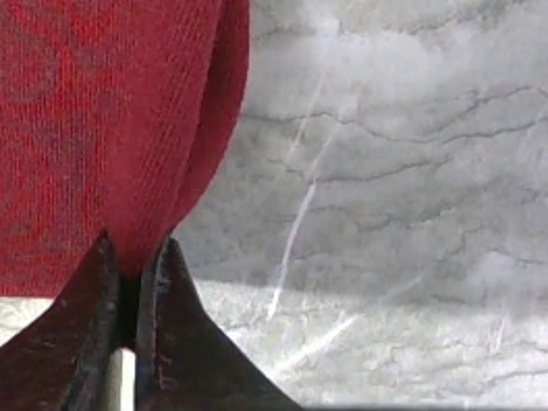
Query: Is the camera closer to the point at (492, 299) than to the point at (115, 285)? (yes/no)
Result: No.
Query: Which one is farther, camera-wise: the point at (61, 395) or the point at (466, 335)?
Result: point at (466, 335)
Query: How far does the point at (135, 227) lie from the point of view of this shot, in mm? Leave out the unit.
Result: 139
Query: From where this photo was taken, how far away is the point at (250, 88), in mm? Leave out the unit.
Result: 130
